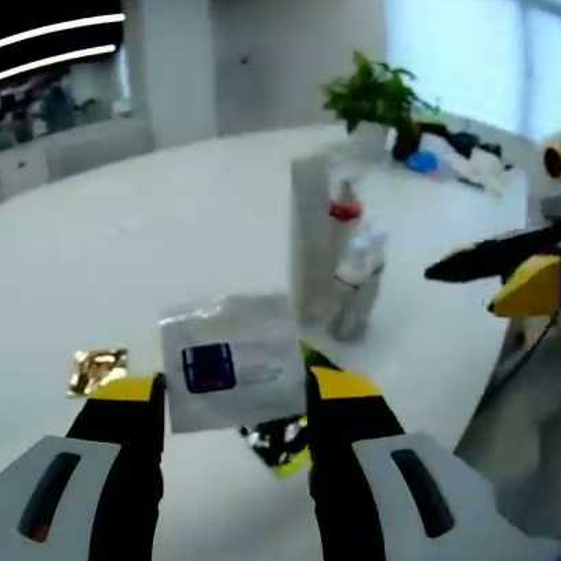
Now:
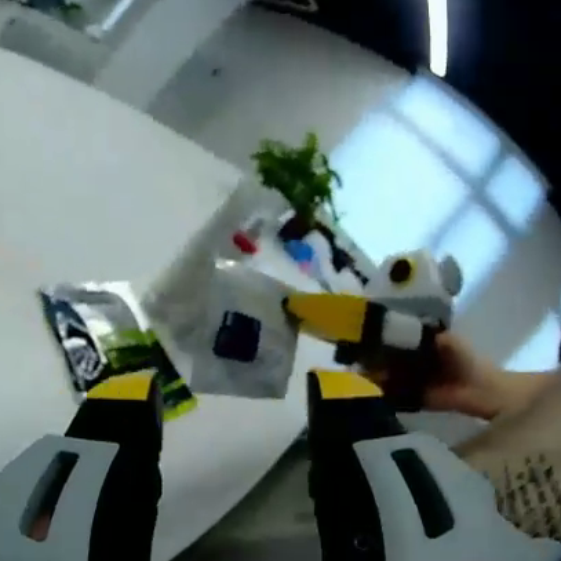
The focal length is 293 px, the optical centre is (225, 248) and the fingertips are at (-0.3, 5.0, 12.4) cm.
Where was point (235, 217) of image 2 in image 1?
[317, 192]
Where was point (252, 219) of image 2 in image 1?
[336, 183]
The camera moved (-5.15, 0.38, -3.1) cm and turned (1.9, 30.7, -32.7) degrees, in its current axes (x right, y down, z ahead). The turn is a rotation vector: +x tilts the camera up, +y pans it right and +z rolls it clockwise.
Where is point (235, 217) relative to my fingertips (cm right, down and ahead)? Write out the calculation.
Match in image 1: (317, 192)
Lens distortion: small
Corrected for the turn = (317, 192) rotated by (-1.9, -30.7, 32.7) degrees = (177, 216)
Shift in x = 177 - 235 = -58 px
Pixels from centre = 177 - 225 = -48 px
Depth = (focal length * move right - pixels from centre * move ahead) / shift = (293 * (-5.15) - (-48) * (-3.1)) / (-58) = (-1508.95 - 148.8) / (-58) = -1657.75 / (-58) = 28.6 cm
Right of the camera = (x - centre x) * depth / focal length = (235 - 225) * 28.6 / 293 = 1.0 cm
Down from the camera = (y - centre y) * depth / focal length = (217 - 248) * 28.6 / 293 = -3.0 cm
From the fingertips = (right, down, depth) - fingertips = (1.0, -3.0, 28.6) - (-0.3, 5.0, 12.4) = (1.3, -8.0, 16.2) cm
Between the fingers? no
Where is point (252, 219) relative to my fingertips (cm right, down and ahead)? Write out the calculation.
Match in image 1: (336, 183)
Lens distortion: too large to triangulate
Depth ≈ 31.7 cm
Right of the camera = (x - centre x) * depth / focal length = (252 - 225) * 31.7 / 293 = 2.9 cm
Down from the camera = (y - centre y) * depth / focal length = (219 - 248) * 31.7 / 293 = -3.1 cm
From the fingertips = (right, down, depth) - fingertips = (2.9, -3.1, 31.7) - (-0.3, 5.0, 12.4) = (3.2, -8.1, 19.3) cm
Between the fingers? no
